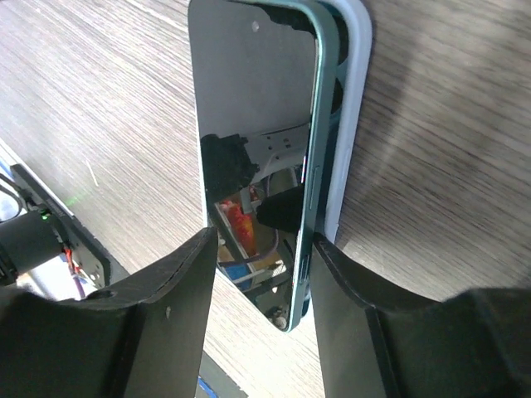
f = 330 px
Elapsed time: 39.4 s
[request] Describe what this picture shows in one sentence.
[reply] Two black gripper fingers are at a flat, glossy rectangular object with rounded corners and a teal-grey edge, which lies on a wood-grain surface and reflects its surroundings.
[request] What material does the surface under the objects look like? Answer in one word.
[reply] Wood
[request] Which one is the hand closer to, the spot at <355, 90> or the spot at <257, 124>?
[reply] the spot at <257, 124>
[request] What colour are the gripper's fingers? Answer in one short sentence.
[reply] The gripper's fingers are black.
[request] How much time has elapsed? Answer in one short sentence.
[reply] The elapsed time is 39.4 s.
